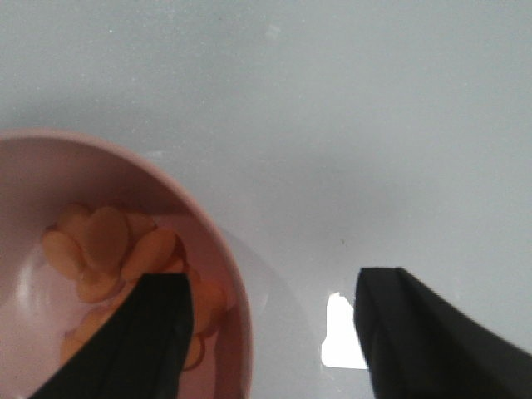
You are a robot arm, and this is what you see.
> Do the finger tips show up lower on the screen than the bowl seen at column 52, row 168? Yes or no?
yes
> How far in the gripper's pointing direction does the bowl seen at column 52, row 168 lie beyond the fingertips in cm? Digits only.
4.2
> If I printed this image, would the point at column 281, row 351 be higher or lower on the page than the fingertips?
lower
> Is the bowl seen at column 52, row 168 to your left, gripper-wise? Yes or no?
yes
